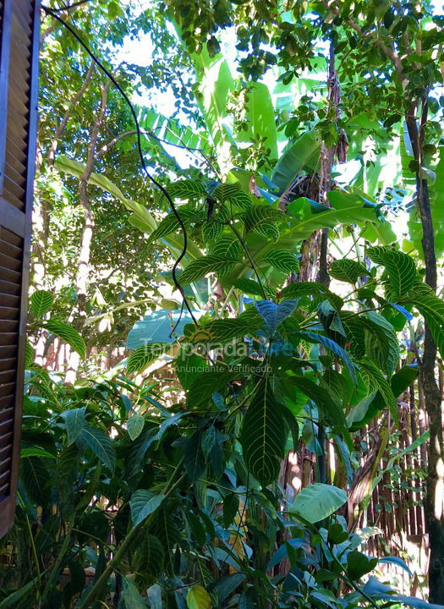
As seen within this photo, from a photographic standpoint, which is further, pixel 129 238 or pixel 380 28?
pixel 129 238

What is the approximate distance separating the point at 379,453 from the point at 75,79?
9.59ft

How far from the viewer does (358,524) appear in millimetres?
2150

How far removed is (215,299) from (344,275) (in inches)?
70.6

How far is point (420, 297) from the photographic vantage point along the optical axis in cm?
70

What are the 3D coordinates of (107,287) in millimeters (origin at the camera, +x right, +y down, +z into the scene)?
(-862, -131, 3516)

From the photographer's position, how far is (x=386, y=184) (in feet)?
11.9

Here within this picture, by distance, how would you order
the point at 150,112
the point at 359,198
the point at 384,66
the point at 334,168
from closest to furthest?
the point at 384,66 → the point at 359,198 → the point at 334,168 → the point at 150,112

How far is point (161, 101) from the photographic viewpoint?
3.95 metres

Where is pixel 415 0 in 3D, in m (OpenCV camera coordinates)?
(0.45, -0.71, 1.09)

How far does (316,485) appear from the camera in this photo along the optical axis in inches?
49.6

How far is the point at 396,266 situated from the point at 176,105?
2380 mm

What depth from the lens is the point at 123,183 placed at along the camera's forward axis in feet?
11.4

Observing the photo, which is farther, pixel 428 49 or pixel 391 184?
pixel 391 184

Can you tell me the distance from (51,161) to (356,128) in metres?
2.05

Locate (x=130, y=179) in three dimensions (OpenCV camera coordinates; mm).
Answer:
(-663, -905, 3381)

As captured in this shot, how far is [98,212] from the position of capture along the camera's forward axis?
3758mm

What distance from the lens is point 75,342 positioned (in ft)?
2.92

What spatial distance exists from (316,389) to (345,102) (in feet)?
4.89

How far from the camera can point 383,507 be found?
2725 mm

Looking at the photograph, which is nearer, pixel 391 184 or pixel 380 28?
pixel 380 28

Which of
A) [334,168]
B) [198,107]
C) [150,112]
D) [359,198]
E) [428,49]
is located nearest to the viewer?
[428,49]

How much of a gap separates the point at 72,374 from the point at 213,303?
2.99 feet
